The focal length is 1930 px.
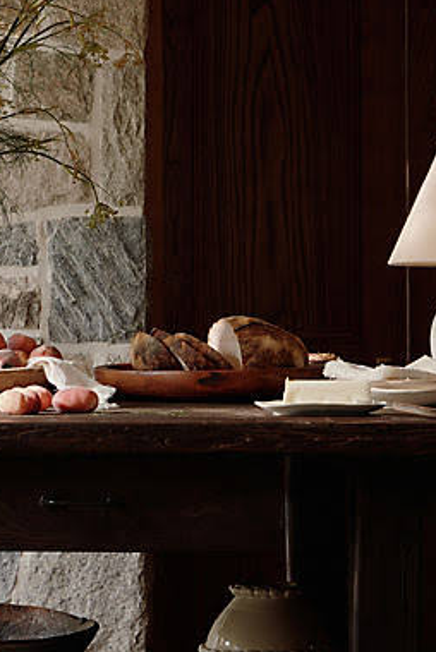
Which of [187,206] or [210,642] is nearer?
[210,642]

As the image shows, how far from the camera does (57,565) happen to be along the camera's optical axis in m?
4.11

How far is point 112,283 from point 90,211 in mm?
164

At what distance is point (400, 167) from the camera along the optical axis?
459cm

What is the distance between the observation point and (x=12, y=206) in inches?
163

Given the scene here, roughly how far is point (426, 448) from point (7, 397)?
0.63 metres

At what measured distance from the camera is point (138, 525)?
2927 mm

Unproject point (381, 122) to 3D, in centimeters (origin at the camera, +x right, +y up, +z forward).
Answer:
(39, 48, 458)

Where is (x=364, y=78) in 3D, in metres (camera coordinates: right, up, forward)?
(0.35, 0.59, 4.57)

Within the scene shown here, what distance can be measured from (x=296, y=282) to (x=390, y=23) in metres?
0.65

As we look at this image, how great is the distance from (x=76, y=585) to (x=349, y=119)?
4.26 feet

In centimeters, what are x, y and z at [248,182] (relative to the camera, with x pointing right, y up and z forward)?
(7, 34, 456)

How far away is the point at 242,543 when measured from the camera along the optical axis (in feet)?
9.68

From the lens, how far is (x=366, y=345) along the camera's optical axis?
181 inches

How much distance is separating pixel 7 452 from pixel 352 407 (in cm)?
51

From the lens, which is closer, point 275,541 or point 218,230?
point 275,541

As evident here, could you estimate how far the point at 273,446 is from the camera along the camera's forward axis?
2.75 m

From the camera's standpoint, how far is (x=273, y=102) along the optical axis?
457 centimetres

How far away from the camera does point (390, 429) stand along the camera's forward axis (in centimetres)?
277

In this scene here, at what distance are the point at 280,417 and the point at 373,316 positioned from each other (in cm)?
177

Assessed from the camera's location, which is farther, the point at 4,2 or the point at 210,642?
the point at 4,2
